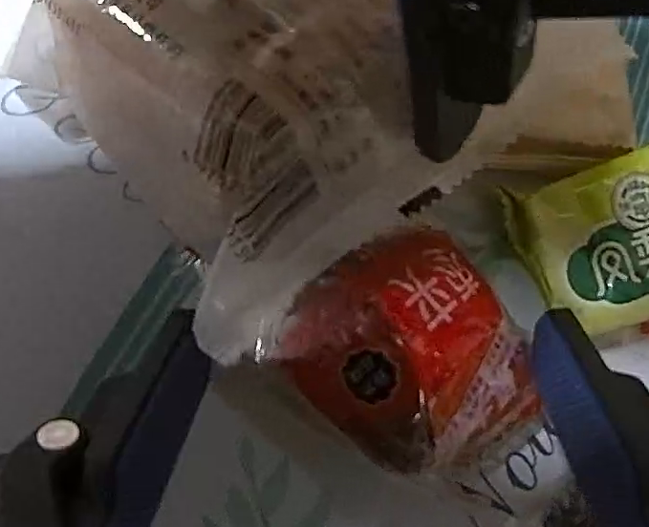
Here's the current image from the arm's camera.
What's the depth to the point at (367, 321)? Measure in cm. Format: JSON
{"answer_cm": 11.3}
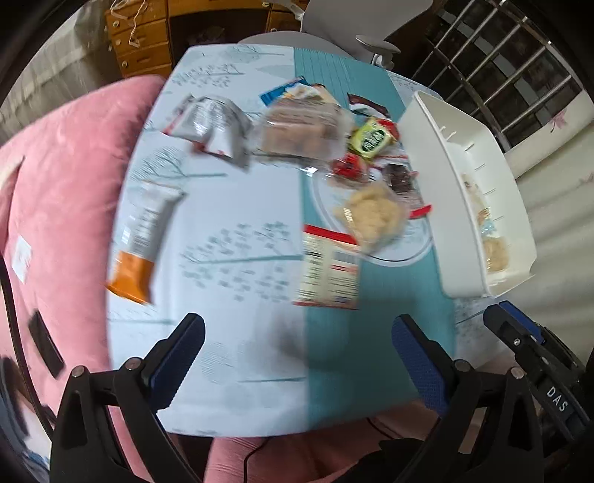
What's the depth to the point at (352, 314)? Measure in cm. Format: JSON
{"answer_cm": 23.7}
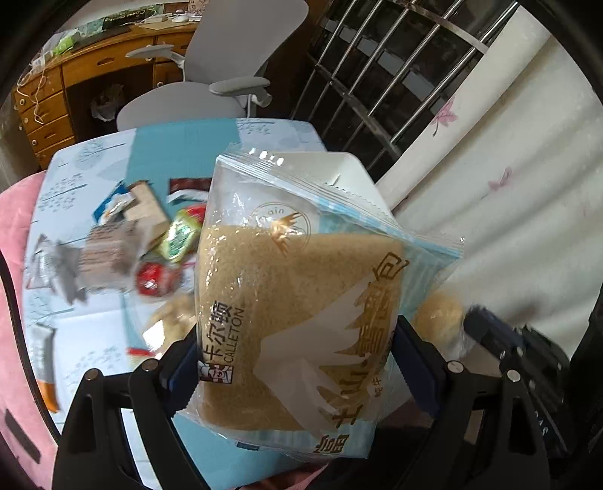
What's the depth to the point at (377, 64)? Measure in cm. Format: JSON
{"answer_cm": 46.4}
